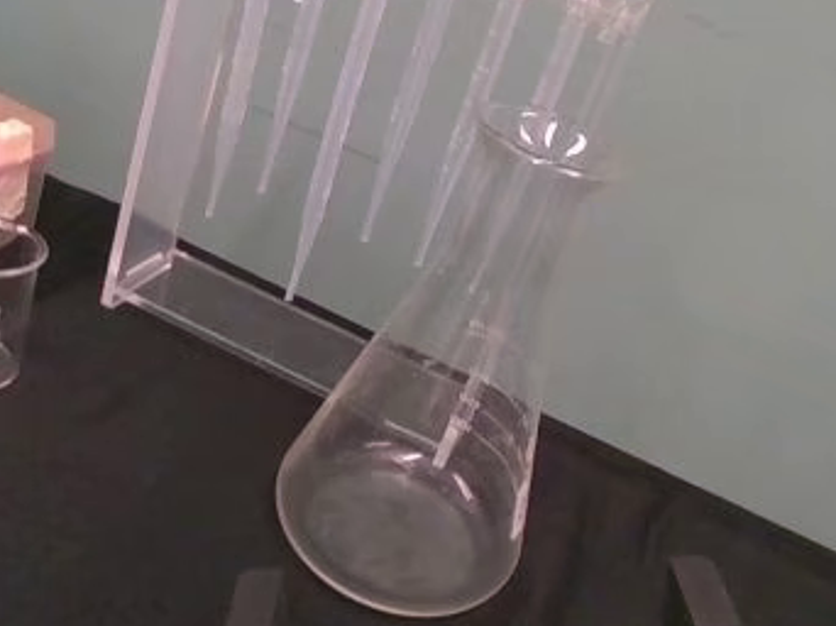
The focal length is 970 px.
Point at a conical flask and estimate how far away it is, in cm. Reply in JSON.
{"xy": [402, 487], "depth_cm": 33.4}
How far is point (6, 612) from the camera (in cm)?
25.6
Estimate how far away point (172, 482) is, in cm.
31.6
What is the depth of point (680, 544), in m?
0.368
